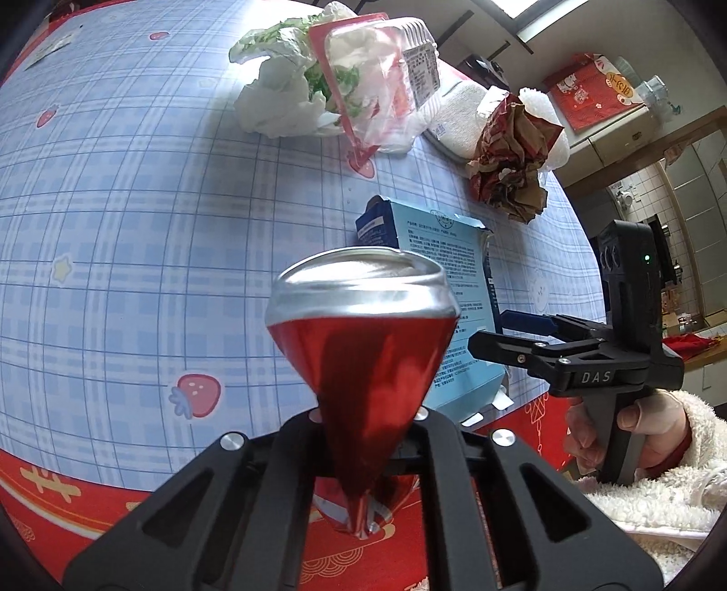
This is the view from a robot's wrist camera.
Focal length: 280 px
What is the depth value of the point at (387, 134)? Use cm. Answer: approximately 20.3 cm
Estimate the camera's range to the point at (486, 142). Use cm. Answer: approximately 23.9 cm
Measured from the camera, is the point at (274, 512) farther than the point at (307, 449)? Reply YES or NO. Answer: NO
